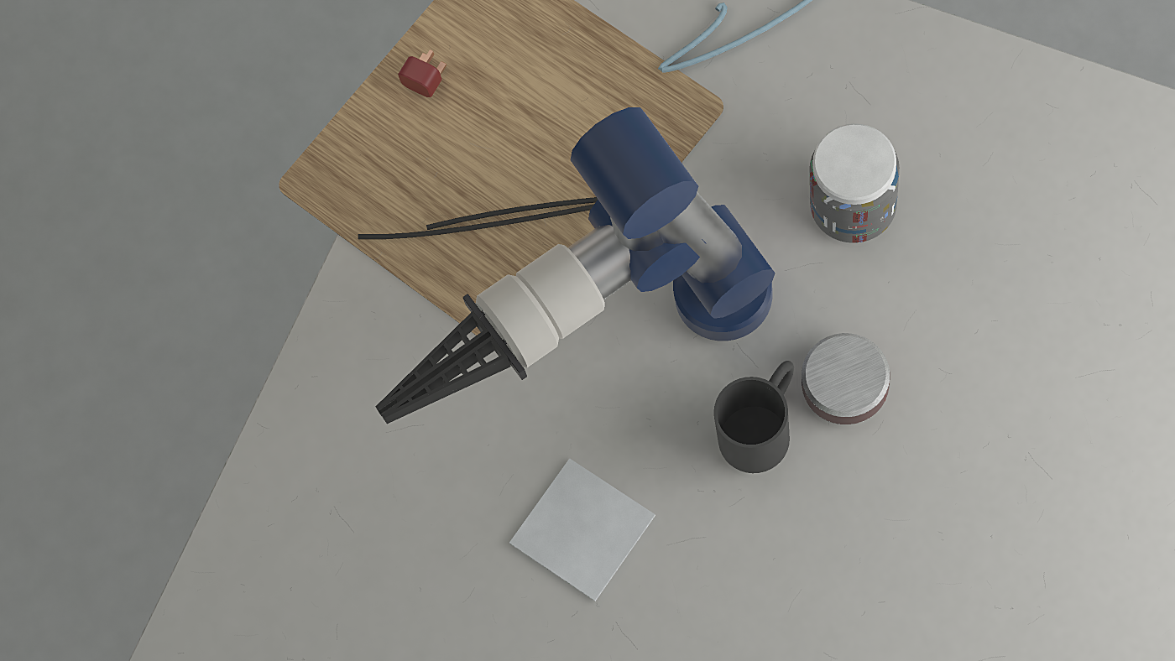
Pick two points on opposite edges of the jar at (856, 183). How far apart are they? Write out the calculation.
Real span ≈ 8.4 cm
Opposite edges: (810, 180), (897, 186)
Span in pixels = √((897 - 810)² + (186 - 180)²) = 87 px
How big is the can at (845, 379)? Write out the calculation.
Real span ≈ 8.9 cm
Opposite edges: (845, 333), (845, 424)
Span in pixels = 424 - 333 = 91 px
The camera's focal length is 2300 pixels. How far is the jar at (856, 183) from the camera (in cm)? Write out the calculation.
Depth = focal length · real span / span in pixels = 2300 · 8.4 / 87 = 222.1 cm
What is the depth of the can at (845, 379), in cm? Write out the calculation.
Depth = focal length · real span / span in pixels = 2300 · 8.9 / 91 = 224.9 cm
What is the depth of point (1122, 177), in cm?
229.2
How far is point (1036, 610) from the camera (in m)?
2.162
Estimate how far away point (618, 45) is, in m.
2.390
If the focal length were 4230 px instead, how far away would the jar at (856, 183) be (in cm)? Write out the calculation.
Depth = focal length · real span / span in pixels = 4230 · 8.4 / 87 = 408.4 cm
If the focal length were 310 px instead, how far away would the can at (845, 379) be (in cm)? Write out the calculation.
Depth = focal length · real span / span in pixels = 310 · 8.9 / 91 = 30.3 cm
